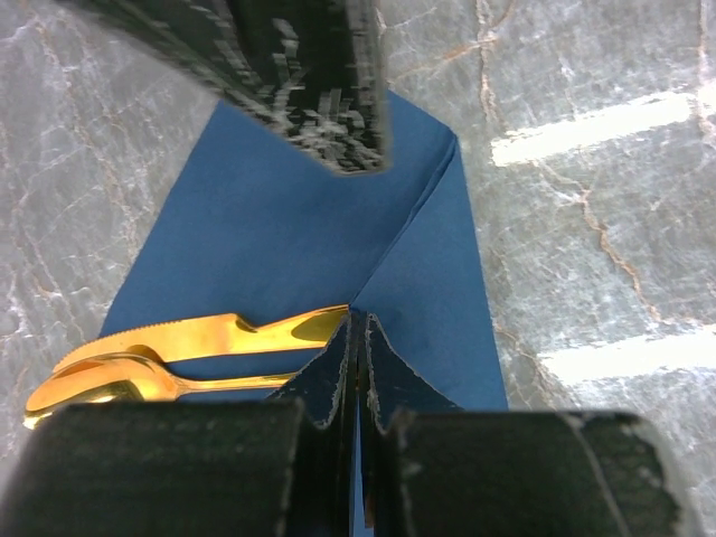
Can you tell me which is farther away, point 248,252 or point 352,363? point 248,252
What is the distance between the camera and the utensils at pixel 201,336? about 0.202 m
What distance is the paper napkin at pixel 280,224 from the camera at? about 0.191 m
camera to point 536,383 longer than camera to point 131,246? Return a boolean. false
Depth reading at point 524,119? about 0.163 m
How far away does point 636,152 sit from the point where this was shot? about 0.154 m
